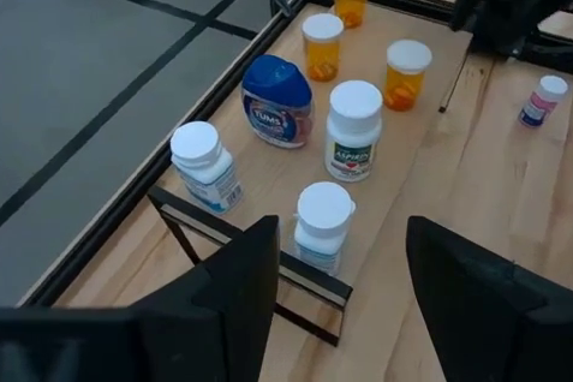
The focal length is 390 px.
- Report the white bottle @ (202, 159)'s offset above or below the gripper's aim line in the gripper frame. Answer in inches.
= down 1.7
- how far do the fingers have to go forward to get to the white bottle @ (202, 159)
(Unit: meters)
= 0.197
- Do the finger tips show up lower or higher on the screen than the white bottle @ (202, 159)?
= lower
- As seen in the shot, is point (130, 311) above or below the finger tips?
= below
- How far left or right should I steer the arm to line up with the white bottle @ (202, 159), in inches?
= left 3.9
